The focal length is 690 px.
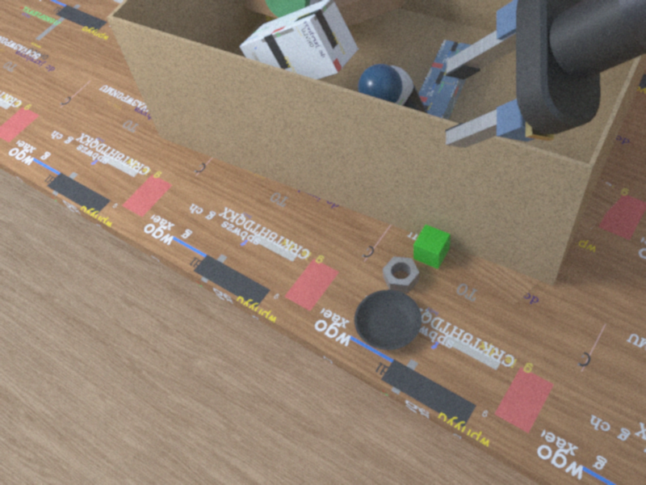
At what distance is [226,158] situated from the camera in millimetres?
988

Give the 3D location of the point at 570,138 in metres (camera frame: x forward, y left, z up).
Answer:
(0.950, -0.340, 0.143)

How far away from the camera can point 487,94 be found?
1.012m

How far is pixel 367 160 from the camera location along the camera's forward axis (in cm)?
82.0

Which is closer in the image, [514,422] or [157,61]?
[514,422]

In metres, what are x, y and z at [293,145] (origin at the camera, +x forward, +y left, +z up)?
(0.875, 0.037, 0.122)

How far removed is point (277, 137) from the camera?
0.878 m

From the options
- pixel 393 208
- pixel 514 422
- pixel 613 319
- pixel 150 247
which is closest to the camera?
pixel 514 422

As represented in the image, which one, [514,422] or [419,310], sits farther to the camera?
[419,310]

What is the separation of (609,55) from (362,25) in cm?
77.1

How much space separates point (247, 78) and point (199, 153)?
23.2cm

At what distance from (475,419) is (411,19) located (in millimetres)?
666

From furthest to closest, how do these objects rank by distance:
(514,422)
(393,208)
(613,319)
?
(393,208) → (613,319) → (514,422)

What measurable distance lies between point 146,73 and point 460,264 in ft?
1.575

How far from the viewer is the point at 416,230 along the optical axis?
888mm

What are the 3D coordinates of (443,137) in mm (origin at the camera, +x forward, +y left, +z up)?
(720, -126, 109)

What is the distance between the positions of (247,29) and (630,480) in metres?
0.853

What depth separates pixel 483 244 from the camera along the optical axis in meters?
0.837

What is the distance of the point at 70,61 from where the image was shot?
1.161 meters

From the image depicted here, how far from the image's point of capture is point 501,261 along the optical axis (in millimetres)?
846

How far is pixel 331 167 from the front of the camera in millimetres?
871

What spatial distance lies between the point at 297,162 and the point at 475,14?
0.406 metres

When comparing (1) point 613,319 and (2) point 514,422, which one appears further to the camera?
(1) point 613,319
